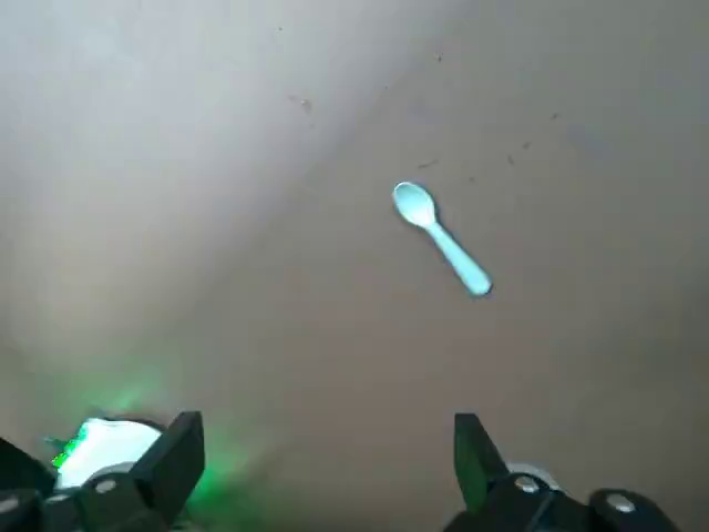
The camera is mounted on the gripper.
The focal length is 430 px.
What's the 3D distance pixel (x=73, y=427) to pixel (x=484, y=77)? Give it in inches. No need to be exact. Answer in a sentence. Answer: A straight line from pixel (x=73, y=427) to pixel (x=484, y=77) would be 30 inches long.
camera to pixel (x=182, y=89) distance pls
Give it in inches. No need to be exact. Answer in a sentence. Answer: In this image, the depth of pixel (x=182, y=89) is roughly 18 inches.
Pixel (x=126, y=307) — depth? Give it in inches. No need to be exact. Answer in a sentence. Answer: The camera is separated from pixel (x=126, y=307) by 22 inches.
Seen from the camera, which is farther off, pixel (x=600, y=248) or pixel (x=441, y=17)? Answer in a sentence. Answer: Of the two, pixel (x=600, y=248) and pixel (x=441, y=17), the farther is pixel (x=600, y=248).
